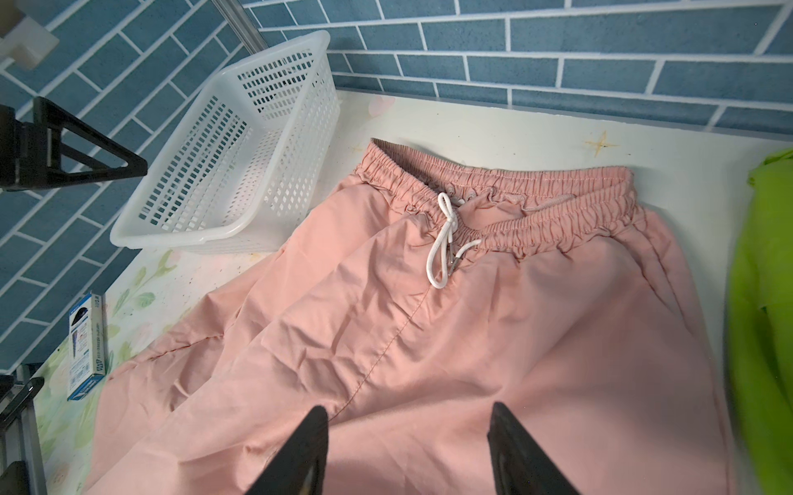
**Question:** If only the right half of the picture were kept, would the part of the pink shorts at (560, 327) be cropped out?
**Answer:** no

**Question:** With the gripper at the image centre, which of its sides is less likely to bump the pink shorts at (560, 327), right or left?
**Answer:** left

